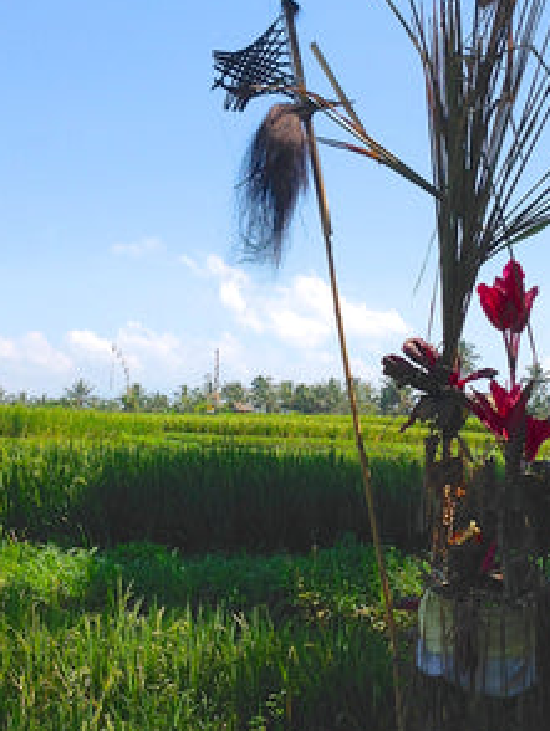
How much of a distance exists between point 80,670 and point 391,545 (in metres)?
3.42

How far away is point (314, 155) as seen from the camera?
85.8 inches

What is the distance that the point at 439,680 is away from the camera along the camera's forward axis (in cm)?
200

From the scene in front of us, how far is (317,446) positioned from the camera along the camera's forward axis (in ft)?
32.9

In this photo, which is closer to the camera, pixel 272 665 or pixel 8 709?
pixel 8 709

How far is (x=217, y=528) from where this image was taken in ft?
21.4

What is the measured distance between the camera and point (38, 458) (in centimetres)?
666

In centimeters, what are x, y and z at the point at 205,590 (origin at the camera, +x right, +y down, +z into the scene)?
(-29, 94, 468)

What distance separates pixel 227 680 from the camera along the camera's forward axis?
3.33 m

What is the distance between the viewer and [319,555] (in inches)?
221

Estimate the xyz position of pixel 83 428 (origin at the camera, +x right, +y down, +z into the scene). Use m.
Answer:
(-1.95, 0.63, 11.22)

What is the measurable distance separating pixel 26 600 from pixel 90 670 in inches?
33.7

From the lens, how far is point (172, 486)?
21.3ft

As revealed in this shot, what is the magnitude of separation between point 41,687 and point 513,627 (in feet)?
5.54

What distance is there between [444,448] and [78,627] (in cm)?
199

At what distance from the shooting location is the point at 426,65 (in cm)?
204

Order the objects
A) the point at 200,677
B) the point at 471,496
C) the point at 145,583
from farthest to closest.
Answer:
the point at 145,583, the point at 200,677, the point at 471,496

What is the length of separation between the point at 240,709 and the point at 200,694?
143 millimetres

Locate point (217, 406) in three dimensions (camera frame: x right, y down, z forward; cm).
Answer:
(-96, 67, 1853)

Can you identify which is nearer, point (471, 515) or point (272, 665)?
point (471, 515)

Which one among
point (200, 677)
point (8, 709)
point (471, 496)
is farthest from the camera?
point (200, 677)

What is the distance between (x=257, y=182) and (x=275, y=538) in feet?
13.7
